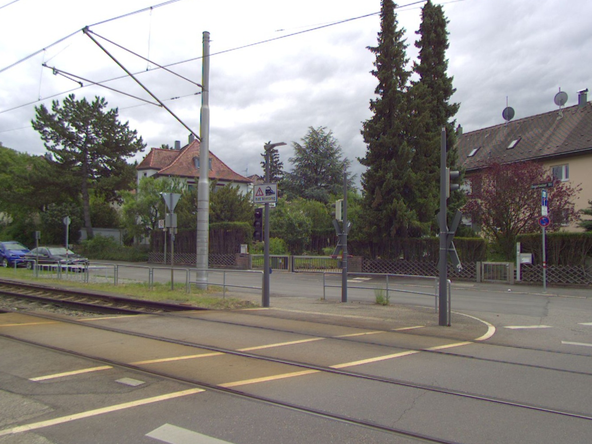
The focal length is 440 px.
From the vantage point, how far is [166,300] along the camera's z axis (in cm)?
1099

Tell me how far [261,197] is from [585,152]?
26.8 m

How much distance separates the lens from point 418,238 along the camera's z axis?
22.9 meters

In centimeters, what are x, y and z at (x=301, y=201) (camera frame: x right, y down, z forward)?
(46, -198, 4359)

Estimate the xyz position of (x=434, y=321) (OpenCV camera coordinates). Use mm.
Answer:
(2811, 1950, 9109)

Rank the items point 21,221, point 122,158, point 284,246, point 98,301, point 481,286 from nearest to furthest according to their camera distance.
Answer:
point 98,301 < point 481,286 < point 284,246 < point 122,158 < point 21,221

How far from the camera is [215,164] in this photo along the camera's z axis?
42.3 metres

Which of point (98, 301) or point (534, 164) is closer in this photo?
point (98, 301)

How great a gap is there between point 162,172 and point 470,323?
3378cm

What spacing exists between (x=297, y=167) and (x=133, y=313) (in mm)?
42835

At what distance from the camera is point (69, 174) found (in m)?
38.3

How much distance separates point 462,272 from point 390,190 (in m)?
5.07

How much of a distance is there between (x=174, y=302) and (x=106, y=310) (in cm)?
165

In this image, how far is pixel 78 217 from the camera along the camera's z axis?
38.3m

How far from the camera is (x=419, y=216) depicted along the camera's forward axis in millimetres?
23723

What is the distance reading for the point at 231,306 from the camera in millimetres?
10258

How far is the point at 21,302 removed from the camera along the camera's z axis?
10.1 meters

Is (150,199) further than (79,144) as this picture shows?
No

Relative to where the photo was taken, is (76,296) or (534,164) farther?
(534,164)

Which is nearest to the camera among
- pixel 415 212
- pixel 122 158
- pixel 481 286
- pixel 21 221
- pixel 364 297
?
pixel 364 297

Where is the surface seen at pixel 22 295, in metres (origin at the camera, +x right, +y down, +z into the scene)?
(-7.55, 1.95, 11.44)

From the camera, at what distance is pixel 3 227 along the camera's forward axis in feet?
143

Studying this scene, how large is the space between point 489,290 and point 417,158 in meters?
8.43
